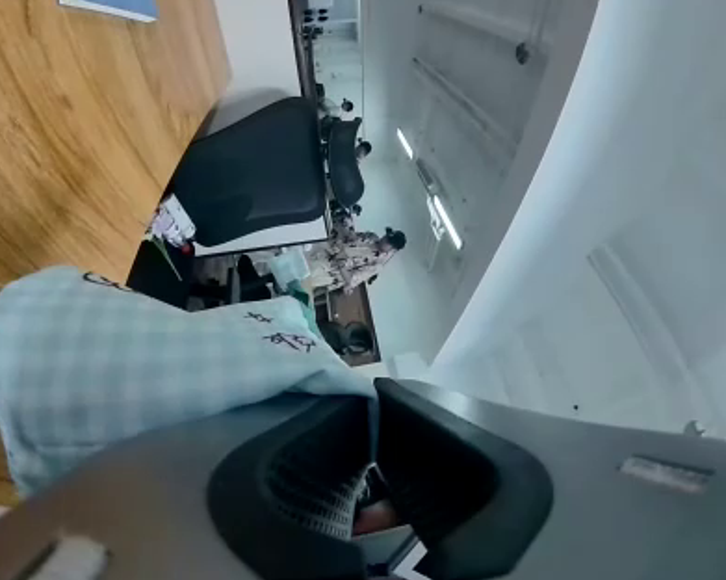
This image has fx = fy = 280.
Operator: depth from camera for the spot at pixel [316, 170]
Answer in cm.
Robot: 95.9 centimetres
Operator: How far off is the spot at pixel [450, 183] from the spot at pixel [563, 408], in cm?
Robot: 383.8 centimetres
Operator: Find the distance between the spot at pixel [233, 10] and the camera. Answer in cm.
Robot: 49.2 centimetres
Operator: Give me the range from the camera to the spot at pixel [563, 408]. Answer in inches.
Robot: 119.9 inches
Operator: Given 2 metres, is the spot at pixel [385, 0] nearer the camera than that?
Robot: no
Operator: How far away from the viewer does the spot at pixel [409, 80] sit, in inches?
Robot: 191.7 inches
